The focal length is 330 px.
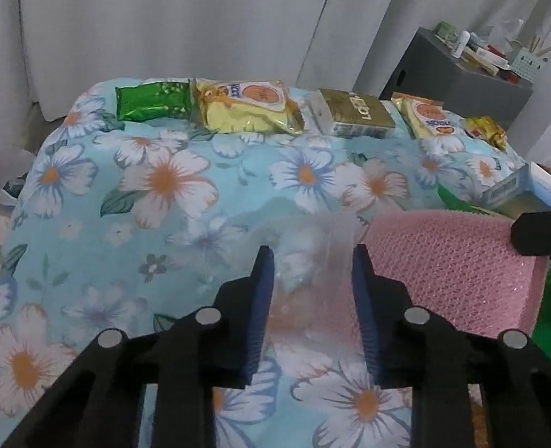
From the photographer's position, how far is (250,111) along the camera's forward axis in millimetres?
269

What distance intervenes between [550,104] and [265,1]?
1.324 metres

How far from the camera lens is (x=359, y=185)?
256 mm

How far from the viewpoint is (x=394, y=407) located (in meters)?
0.156

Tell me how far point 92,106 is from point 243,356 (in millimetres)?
289

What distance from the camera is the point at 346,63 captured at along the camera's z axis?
96.9cm

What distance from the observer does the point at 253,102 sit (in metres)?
0.276

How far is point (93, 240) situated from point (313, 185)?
161mm

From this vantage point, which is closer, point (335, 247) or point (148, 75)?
point (335, 247)

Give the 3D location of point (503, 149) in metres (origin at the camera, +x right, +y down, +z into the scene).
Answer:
(0.320, -0.095, 0.374)

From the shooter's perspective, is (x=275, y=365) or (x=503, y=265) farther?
(x=275, y=365)

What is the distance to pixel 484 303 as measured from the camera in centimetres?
11.7

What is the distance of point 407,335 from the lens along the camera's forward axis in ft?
0.245

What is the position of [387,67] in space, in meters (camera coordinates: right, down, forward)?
(0.399, -0.557, 1.036)

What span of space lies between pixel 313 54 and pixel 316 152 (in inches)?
33.19

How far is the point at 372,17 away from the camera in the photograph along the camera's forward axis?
82.4cm

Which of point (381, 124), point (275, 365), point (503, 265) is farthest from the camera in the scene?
point (381, 124)

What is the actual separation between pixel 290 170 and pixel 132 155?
12.2 centimetres

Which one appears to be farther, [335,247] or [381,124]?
[381,124]

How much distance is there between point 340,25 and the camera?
867 millimetres

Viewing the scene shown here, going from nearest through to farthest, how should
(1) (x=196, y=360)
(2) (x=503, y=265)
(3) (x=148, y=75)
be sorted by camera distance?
(1) (x=196, y=360) → (2) (x=503, y=265) → (3) (x=148, y=75)

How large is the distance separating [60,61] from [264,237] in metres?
0.942

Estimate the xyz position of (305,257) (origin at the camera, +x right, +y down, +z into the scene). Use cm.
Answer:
(1.9, 2.1, 20.7)
